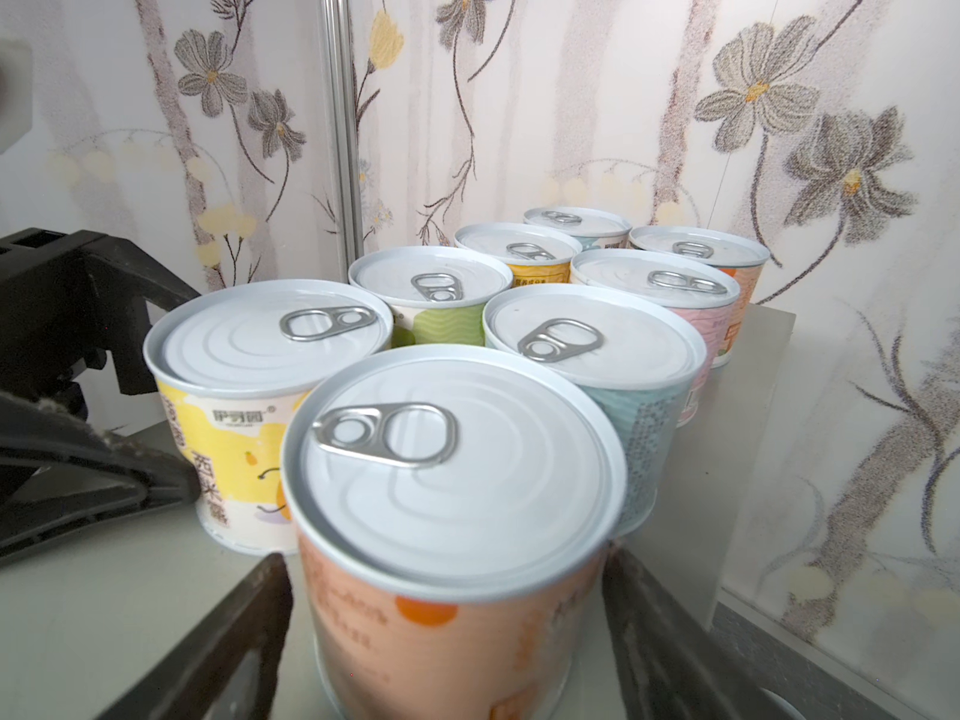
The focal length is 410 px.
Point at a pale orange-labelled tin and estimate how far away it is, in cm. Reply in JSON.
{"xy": [453, 474], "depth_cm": 8.4}
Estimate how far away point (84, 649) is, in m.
0.109
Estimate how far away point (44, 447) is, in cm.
11.0
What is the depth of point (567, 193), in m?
0.526
